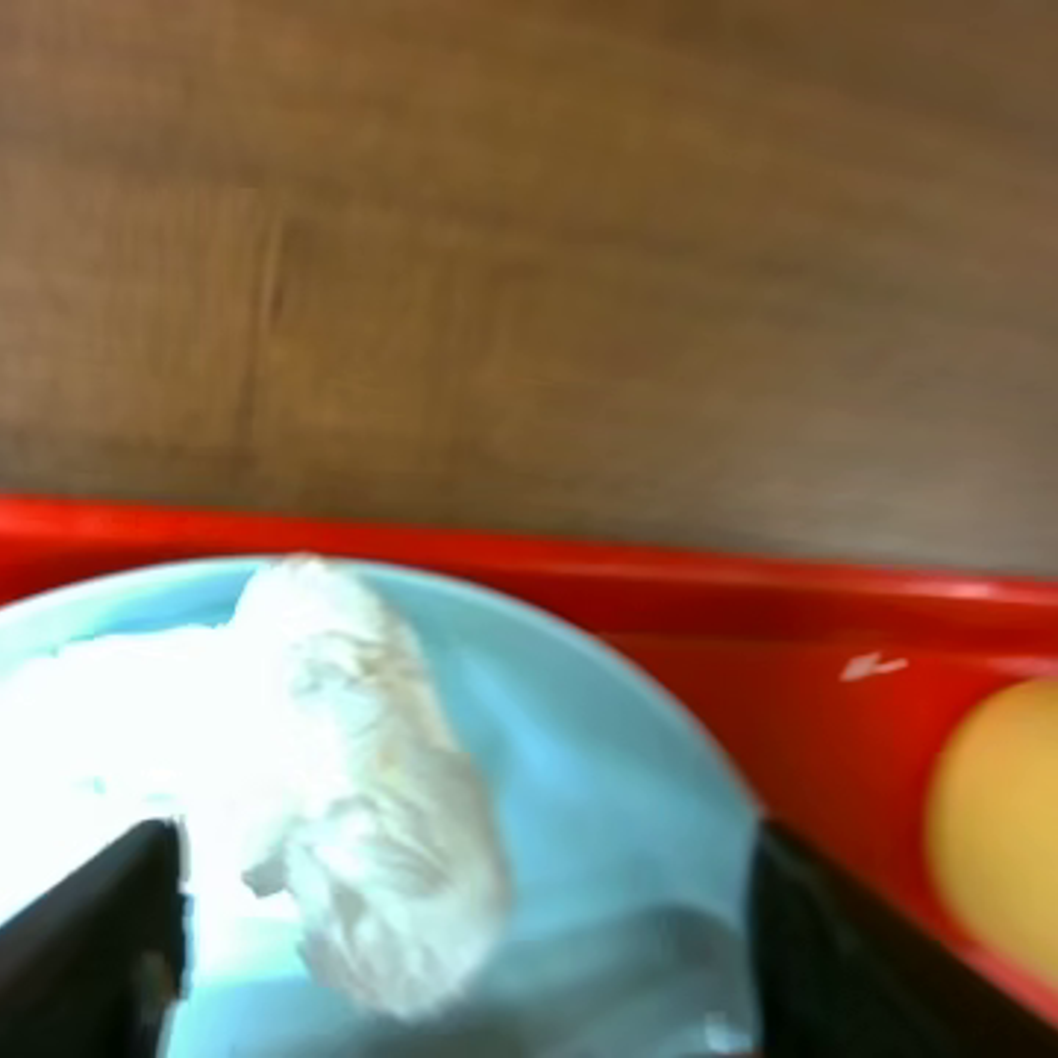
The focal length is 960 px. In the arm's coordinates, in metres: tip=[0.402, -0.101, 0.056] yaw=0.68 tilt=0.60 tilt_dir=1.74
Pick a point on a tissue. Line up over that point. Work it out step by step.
Tissue: pixel (371, 771)
Where the gripper would land: (449, 858)
Error right in the picture ≈ -0.007 m
Error up in the picture ≈ 0.008 m
Picture right, in the arm's axes = (cos(yaw), sin(yaw)) = (cos(0.68), sin(0.68)) = (0.778, 0.629)
Picture up, in the arm's axes = (-sin(yaw), cos(yaw)) = (-0.629, 0.778)
Move = error right × picture right + error up × picture up = -0.007 × (0.778, 0.629) + 0.008 × (-0.629, 0.778) = (-0.010, 0.002) m
Target = tip + move = (0.402, -0.101) + (-0.010, 0.002) = (0.392, -0.099) m
Length of the move = √((-0.010)² + 0.002²) = 0.010 m
Lined up before moving (within 0.02 m)? 0.010 < 0.02, so yes
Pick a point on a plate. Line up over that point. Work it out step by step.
Plate: pixel (624, 800)
Where the gripper would land: (449, 858)
Error right in the picture ≈ 0.040 m
Error up in the picture ≈ -0.004 m
Picture right, in the arm's axes = (cos(yaw), sin(yaw)) = (cos(0.68), sin(0.68)) = (0.778, 0.629)
Picture up, in the arm's axes = (-sin(yaw), cos(yaw)) = (-0.629, 0.778)
Move = error right × picture right + error up × picture up = 0.040 × (0.778, 0.629) + (-0.004) × (-0.629, 0.778) = (0.034, 0.022) m
Target = tip + move = (0.402, -0.101) + (0.034, 0.022) = (0.436, -0.079) m
Length of the move = √(0.034² + 0.022²) = 0.040 m
Lined up before moving (within 0.02 m)? 0.040 ≥ 0.02, so no
